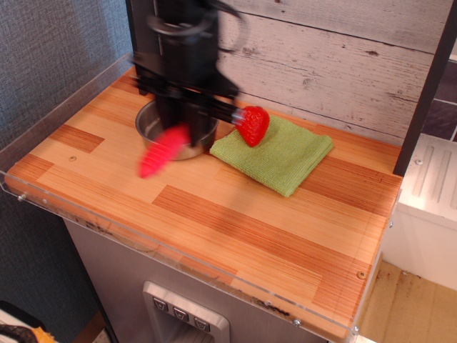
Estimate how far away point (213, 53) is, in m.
0.34
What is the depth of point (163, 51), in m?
0.32
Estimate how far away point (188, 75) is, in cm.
32.7
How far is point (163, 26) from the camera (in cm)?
30.7
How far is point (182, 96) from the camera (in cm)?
35.6
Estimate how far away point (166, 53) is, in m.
0.32
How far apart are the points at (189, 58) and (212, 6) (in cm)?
4.0
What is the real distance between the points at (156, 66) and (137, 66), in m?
0.02
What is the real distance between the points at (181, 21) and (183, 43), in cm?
1.7
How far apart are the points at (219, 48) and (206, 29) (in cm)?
4.1
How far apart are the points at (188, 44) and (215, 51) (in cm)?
4.2
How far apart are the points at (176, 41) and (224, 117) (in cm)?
7.4
